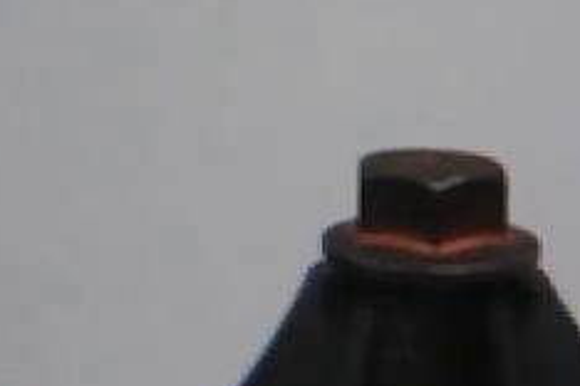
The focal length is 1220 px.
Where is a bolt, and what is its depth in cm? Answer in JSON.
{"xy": [427, 201], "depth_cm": 10.9}
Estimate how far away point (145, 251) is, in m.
0.70
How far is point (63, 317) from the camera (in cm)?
71.8
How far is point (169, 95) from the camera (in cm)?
68.7
